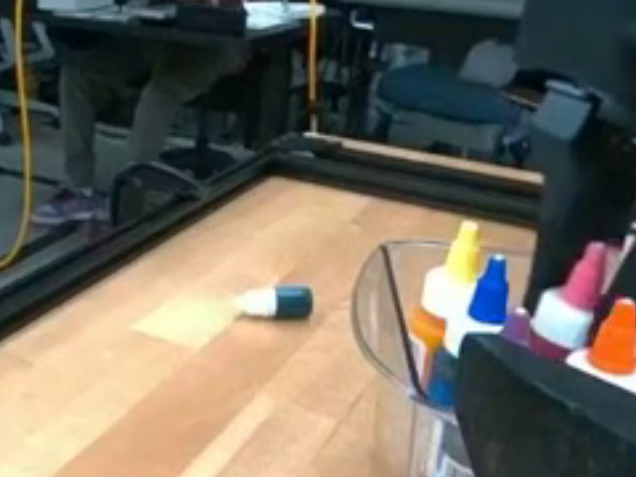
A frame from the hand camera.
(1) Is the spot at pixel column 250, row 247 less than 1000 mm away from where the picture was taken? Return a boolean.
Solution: true
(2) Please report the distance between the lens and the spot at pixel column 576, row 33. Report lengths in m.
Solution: 0.315 m
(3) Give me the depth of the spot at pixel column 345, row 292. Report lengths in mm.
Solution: 610 mm
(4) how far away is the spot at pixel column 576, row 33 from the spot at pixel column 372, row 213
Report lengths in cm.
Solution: 46.5 cm
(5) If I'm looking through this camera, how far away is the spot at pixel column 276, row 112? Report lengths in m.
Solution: 2.462 m
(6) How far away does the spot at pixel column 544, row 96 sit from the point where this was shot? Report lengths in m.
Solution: 0.346 m
